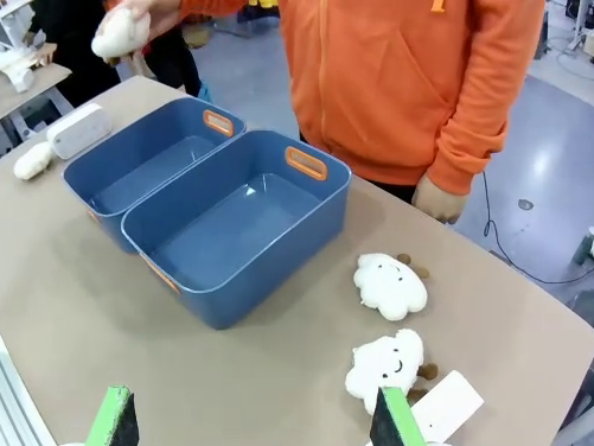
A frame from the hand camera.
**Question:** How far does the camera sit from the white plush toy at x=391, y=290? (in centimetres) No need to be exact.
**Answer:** 49

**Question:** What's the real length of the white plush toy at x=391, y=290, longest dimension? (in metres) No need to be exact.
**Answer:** 0.10

